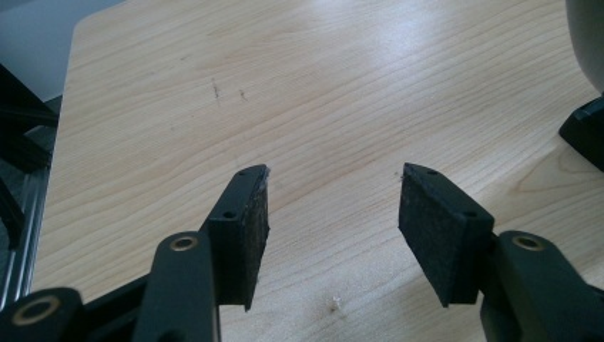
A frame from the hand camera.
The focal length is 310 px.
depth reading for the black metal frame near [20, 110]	1058 mm
